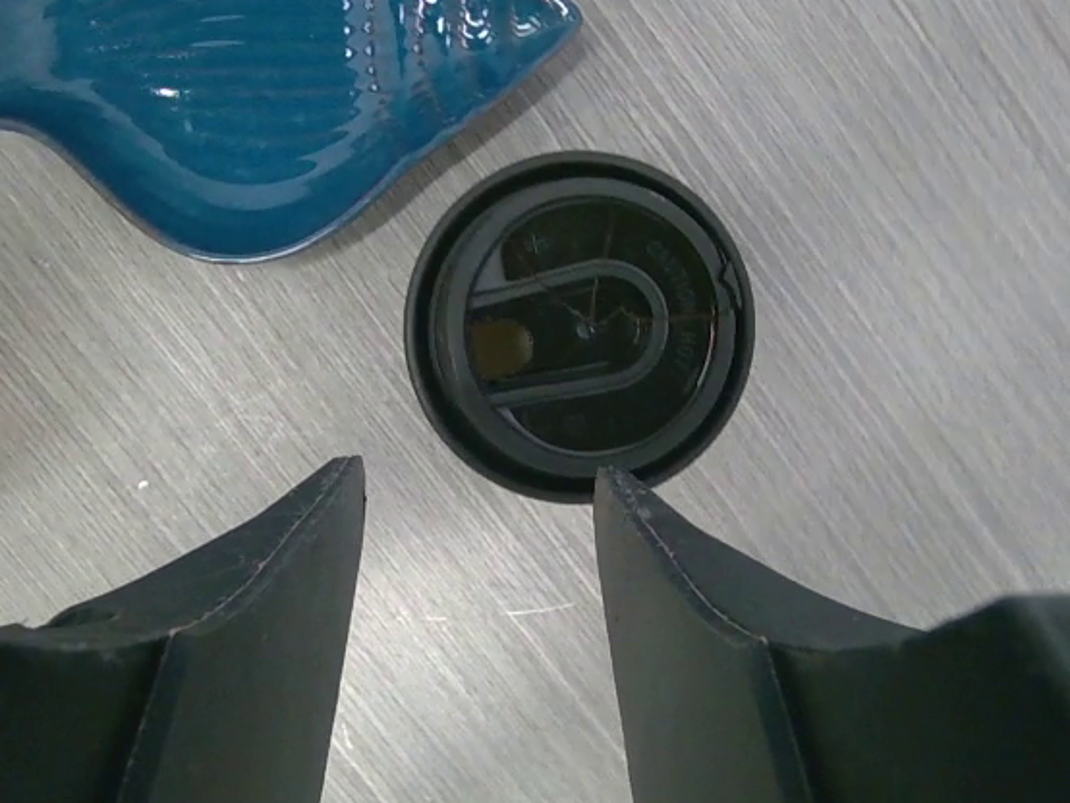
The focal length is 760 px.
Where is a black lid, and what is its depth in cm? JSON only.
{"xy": [578, 309], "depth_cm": 18.0}
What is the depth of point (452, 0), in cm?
26.5
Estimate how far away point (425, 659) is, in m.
0.308
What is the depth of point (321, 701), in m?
0.115
